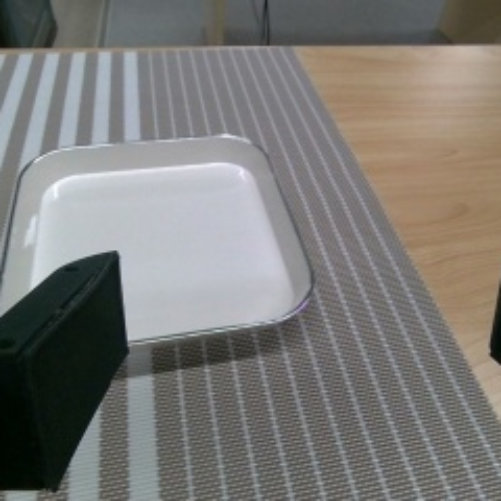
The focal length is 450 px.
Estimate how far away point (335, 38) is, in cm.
199.4
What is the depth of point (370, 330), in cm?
23.2
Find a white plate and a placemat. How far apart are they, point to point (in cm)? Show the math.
White plate: at (176, 203), depth ~ 28.3 cm
Placemat: at (326, 406), depth ~ 20.3 cm
Offset in the image plane ~ 13.0 cm
Depth offset = 28.3 - 20.3 = 8.0 cm
Distance = sqrt(offset in the image plane**2 + depth offset**2) = sqrt(13.0**2 + 8.0**2) = 15.3 cm
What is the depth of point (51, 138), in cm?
31.8
